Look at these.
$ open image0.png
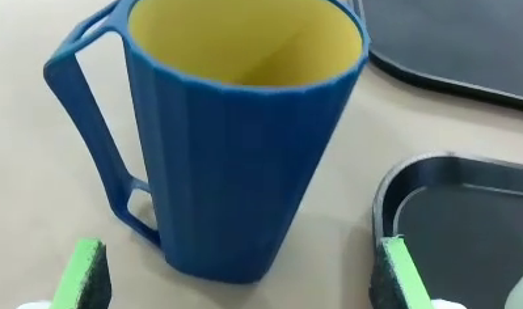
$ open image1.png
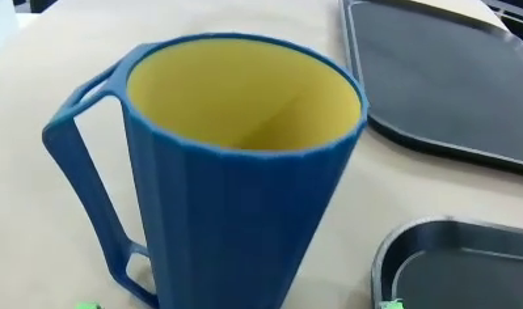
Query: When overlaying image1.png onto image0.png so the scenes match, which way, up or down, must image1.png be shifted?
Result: up
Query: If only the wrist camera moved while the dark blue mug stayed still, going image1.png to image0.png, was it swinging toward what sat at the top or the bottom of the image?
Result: the bottom
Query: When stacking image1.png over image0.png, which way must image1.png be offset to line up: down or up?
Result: up
